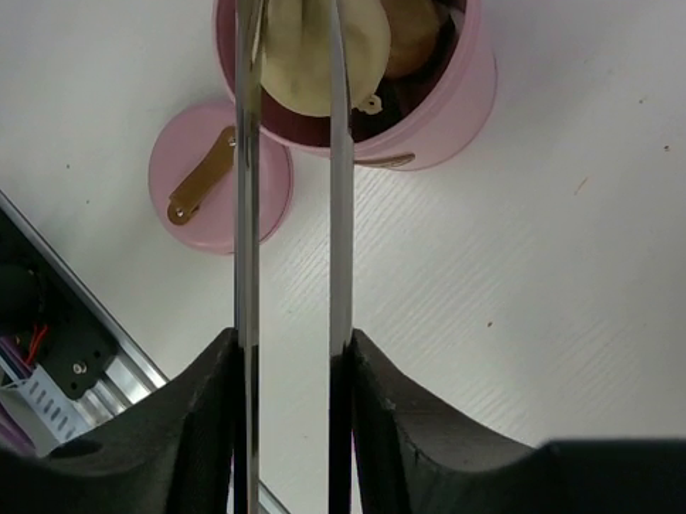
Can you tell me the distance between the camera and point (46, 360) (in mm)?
454

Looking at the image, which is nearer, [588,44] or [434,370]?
[588,44]

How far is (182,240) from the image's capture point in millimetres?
391

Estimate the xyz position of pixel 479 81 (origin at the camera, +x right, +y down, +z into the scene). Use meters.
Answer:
(0.066, -0.085, 0.274)

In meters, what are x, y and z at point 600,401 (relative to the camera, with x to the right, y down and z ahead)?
(0.151, 0.085, 0.337)

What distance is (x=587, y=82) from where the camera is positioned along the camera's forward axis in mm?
323

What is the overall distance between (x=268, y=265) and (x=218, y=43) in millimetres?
194

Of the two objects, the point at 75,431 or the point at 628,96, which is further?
the point at 75,431

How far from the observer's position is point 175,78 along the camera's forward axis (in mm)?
402

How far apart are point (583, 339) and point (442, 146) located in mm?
145

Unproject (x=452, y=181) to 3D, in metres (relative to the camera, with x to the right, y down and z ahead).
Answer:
(0.067, -0.046, 0.350)

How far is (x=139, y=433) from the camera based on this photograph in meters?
0.08

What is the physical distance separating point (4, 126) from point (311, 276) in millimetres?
310

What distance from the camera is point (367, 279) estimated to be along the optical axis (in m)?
0.37

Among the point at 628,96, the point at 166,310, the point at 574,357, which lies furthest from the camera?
the point at 166,310

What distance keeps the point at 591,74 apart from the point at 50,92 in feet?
1.31

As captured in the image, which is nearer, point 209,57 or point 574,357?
point 574,357

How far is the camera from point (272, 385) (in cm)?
40.3

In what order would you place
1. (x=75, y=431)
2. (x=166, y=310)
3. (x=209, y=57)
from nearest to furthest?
1. (x=209, y=57)
2. (x=166, y=310)
3. (x=75, y=431)

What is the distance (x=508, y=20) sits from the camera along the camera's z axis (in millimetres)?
332

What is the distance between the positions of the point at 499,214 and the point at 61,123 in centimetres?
35.0

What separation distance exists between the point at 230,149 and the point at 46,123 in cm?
19.4

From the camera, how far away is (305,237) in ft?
1.26
